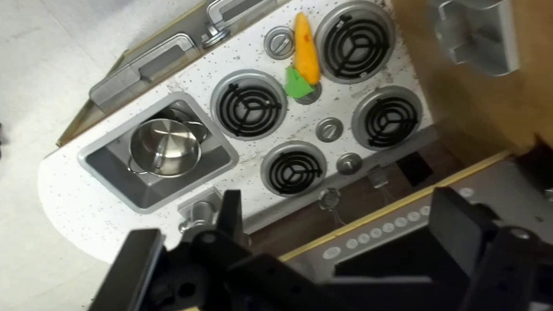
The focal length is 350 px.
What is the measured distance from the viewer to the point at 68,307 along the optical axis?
1670 mm

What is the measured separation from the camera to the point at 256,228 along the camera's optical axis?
0.775 metres

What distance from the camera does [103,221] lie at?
72.9 centimetres

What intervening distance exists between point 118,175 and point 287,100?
370 millimetres

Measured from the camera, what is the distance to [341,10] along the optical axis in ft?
1.748

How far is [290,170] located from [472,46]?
0.410m

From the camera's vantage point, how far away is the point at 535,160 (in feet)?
1.102

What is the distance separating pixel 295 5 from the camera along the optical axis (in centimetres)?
53.8

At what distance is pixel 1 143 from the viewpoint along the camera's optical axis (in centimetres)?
120.4

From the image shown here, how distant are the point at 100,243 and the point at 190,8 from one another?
705 millimetres

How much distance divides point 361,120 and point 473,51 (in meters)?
0.307

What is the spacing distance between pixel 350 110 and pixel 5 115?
3.773ft

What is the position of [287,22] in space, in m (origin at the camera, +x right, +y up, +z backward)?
(0.017, 0.208, -0.550)

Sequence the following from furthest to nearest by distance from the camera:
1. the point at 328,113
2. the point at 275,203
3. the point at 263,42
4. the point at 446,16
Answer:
the point at 275,203, the point at 328,113, the point at 263,42, the point at 446,16

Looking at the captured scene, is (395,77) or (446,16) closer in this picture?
(446,16)

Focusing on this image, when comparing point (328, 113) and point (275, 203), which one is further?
point (275, 203)

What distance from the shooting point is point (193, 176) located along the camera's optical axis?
686 mm

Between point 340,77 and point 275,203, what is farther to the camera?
point 275,203

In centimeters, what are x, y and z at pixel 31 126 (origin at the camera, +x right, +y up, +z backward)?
(-82.7, 9.6, -118.7)

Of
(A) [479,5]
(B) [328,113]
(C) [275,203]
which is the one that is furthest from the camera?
(C) [275,203]

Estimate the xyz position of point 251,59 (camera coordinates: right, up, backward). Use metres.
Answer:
(-0.041, 0.156, -0.577)

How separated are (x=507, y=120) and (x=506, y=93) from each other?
40mm

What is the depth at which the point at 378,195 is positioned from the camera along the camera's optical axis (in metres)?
0.658
